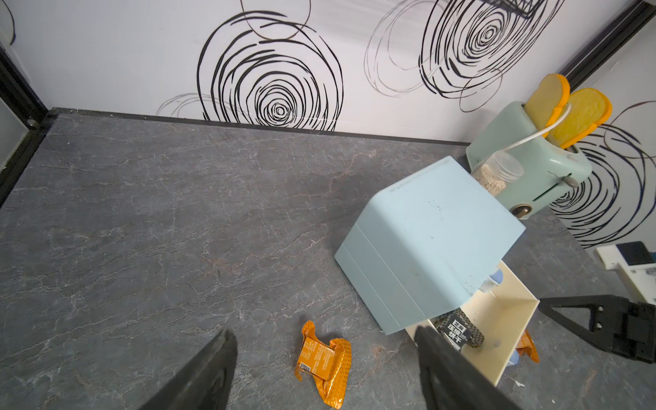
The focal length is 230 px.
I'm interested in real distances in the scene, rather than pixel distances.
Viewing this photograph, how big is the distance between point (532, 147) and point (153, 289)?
686 mm

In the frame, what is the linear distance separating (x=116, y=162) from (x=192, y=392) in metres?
0.452

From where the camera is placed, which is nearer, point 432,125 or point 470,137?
point 432,125

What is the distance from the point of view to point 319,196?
44.7 cm

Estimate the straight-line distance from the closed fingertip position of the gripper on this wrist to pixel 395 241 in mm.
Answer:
171

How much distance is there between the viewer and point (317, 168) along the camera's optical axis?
48.7 centimetres

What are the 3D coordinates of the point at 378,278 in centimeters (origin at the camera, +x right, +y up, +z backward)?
(6.7, -8.6, -29.5)

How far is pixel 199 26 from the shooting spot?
1.287 feet

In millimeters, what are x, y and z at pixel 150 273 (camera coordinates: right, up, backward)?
(-233, -82, -303)

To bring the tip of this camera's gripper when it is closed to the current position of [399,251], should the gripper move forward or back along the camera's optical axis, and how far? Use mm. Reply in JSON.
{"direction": "forward", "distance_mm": 151}

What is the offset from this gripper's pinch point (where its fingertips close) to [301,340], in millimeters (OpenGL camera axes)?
(-32, -116, -209)

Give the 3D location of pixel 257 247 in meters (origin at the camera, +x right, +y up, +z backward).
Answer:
(-0.108, -0.059, -0.360)

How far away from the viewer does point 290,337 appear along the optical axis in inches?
11.95

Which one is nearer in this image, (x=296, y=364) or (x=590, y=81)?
(x=296, y=364)

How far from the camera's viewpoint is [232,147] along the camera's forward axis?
0.458m

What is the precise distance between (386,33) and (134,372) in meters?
0.647

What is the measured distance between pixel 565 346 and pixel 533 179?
289 mm

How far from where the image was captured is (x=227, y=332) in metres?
0.091

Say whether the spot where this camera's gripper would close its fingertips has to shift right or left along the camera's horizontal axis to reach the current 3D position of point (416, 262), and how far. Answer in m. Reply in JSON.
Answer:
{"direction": "right", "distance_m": 0.092}

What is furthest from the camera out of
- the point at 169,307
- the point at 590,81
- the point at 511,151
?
the point at 590,81

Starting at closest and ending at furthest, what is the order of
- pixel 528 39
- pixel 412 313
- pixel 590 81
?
1. pixel 412 313
2. pixel 528 39
3. pixel 590 81

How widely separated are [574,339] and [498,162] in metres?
0.330

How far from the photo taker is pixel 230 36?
41.3 centimetres

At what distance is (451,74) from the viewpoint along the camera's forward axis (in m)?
0.586

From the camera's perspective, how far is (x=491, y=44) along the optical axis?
55.1cm

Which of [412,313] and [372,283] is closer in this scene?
[412,313]

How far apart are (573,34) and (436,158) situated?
43.9 centimetres
